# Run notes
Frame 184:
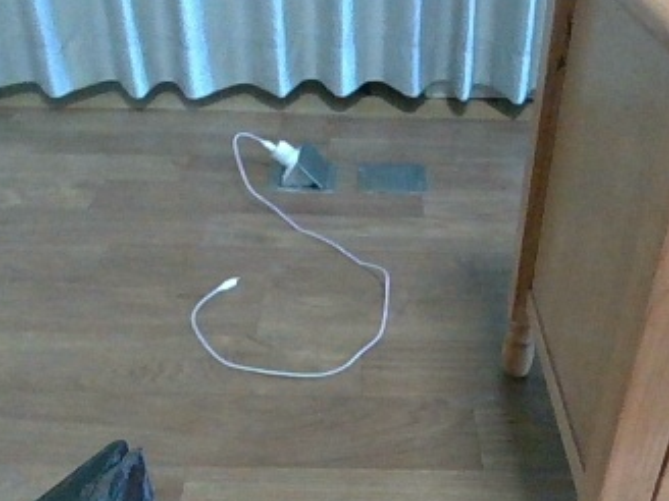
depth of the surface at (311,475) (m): 0.838
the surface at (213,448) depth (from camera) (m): 0.881
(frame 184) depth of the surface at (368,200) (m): 1.442
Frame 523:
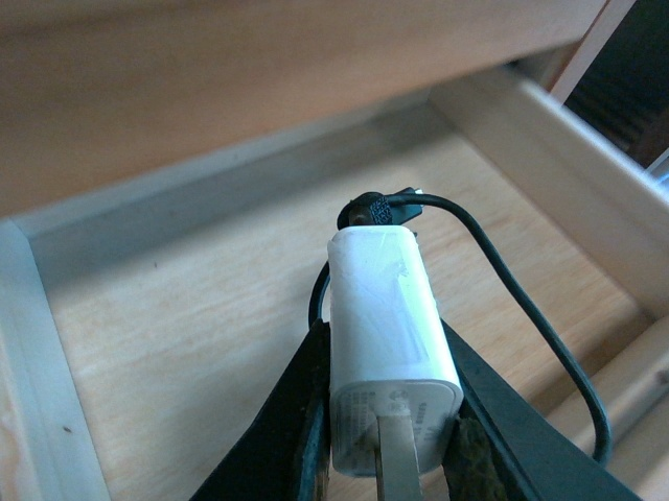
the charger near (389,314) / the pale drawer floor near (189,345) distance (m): 0.200
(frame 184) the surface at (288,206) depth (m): 1.428
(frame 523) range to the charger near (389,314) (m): 0.080
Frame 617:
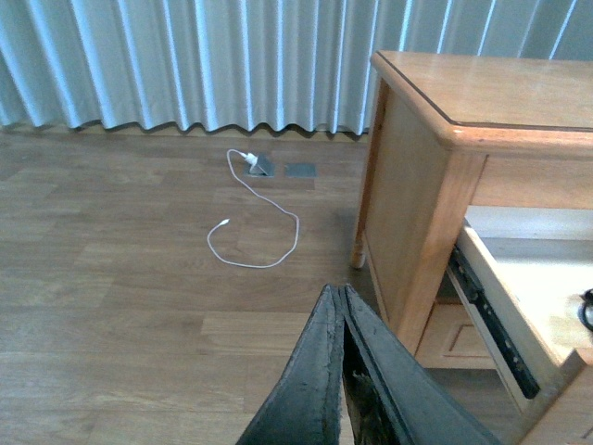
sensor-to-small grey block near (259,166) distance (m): 1.492
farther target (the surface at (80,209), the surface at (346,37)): surface at (346,37)
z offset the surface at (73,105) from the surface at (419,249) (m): 1.254
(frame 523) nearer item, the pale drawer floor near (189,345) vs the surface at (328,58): surface at (328,58)
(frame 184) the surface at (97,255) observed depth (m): 1.275
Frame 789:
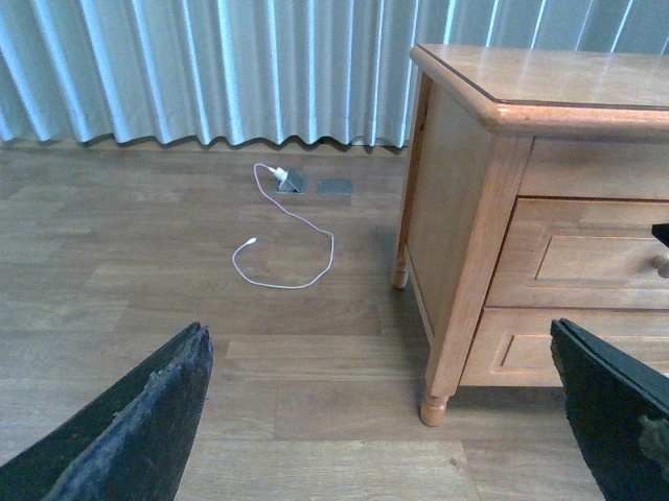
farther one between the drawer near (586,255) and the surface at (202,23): surface at (202,23)
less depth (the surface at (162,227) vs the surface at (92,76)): surface at (162,227)
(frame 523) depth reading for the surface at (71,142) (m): 0.142
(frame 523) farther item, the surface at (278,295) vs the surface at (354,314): surface at (278,295)
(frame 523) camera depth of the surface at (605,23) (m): 0.271
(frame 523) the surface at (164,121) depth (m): 0.156
